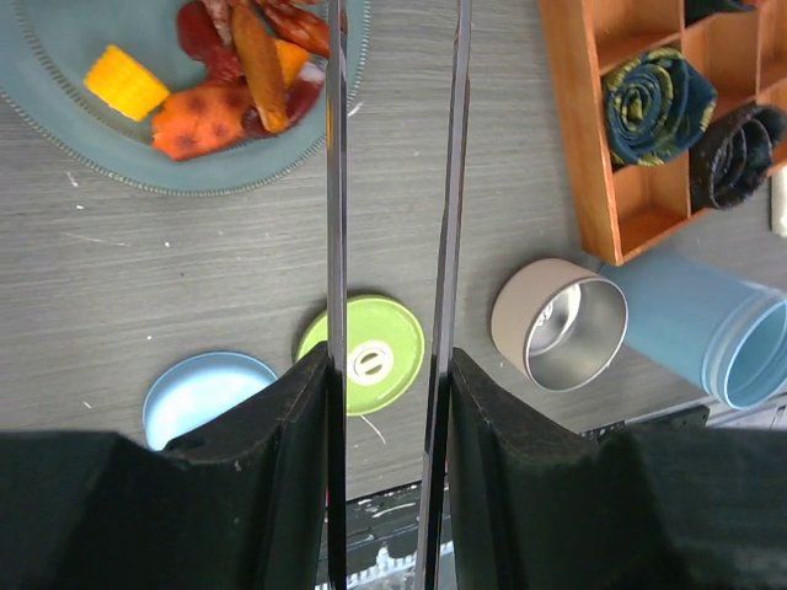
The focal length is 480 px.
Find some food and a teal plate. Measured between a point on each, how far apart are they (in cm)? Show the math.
Food: pixel (116, 79), depth ~ 25.5 cm
Teal plate: pixel (53, 42), depth ~ 26.1 cm
Gap in the image plane ~ 4.4 cm
Depth gap = 26.1 - 25.5 = 0.6 cm
Total distance = sqrt(gap in the image plane**2 + depth gap**2) = sqrt(4.4**2 + 0.6**2) = 4.4 cm
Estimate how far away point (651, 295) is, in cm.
45.2
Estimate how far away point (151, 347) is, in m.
0.358
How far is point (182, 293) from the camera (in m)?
0.351
